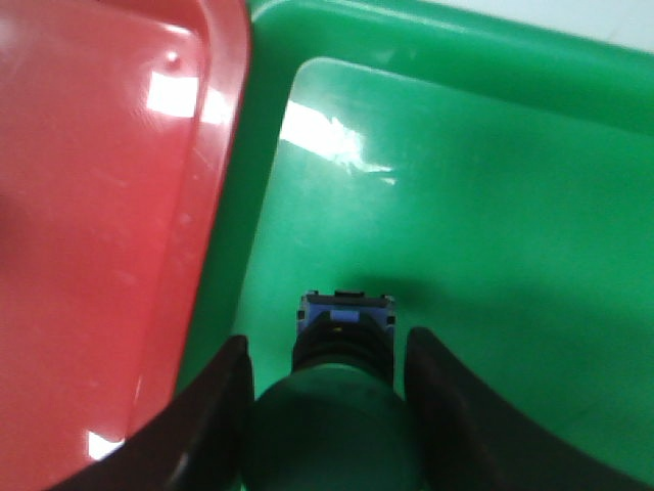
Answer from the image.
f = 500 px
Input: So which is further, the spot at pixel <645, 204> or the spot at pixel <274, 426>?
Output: the spot at pixel <645, 204>
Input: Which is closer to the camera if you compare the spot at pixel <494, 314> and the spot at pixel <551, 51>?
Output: the spot at pixel <551, 51>
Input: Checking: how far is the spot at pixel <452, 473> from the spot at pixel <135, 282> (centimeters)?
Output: 16.4 centimetres
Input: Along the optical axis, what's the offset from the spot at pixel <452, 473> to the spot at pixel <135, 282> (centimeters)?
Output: 13.1 centimetres
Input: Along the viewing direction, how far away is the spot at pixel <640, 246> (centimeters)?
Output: 18.5 centimetres
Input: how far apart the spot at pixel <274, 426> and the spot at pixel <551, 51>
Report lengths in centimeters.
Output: 13.4 centimetres
